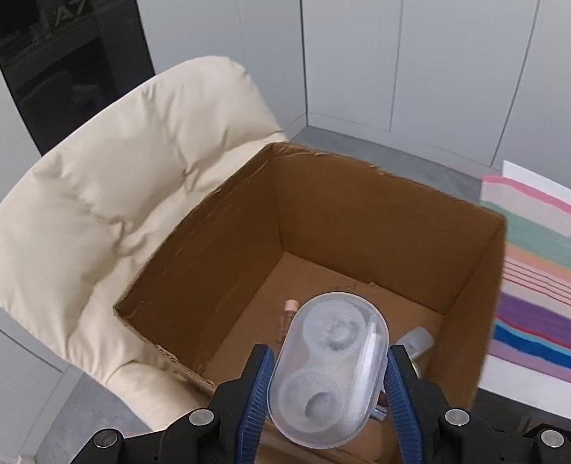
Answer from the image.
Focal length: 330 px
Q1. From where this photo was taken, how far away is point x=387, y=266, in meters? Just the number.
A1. 0.452

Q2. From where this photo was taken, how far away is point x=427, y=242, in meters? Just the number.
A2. 0.381

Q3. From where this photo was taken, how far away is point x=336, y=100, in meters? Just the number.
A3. 1.438

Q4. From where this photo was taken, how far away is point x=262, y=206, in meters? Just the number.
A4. 0.451

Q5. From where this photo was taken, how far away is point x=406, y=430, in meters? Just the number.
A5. 0.074

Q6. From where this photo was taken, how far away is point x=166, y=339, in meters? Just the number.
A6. 0.349

